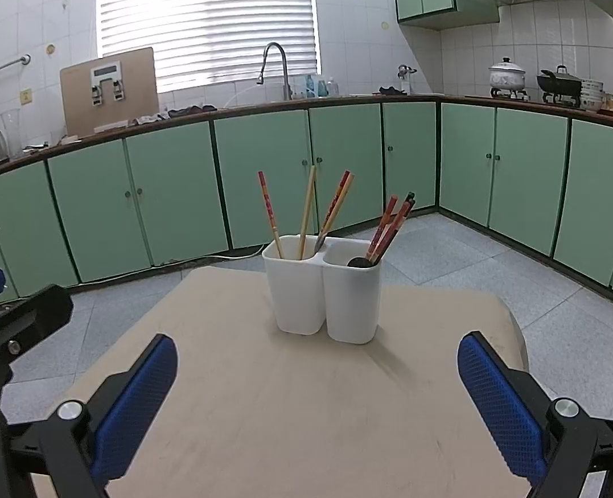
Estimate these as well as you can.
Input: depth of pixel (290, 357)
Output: Pixel (290, 357) sits about 44.7 centimeters away.
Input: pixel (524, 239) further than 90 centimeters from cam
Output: yes
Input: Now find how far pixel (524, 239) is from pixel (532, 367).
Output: Straight line: 89.1 centimeters.
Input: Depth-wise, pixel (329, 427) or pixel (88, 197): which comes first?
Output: Pixel (329, 427) is the nearer one.
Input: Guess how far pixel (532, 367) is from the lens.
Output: Its depth is about 93.8 centimeters.
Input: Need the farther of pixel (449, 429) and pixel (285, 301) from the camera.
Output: Pixel (285, 301).
